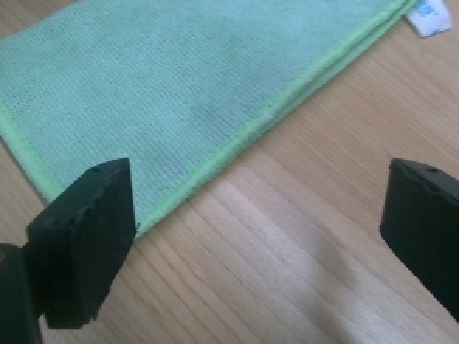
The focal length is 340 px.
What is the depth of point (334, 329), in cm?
11.5
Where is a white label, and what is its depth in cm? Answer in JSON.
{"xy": [427, 11], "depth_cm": 18.6}
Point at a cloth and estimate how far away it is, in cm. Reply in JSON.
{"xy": [172, 58], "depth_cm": 16.6}
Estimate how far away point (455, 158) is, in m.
0.145
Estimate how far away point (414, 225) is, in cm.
8.4
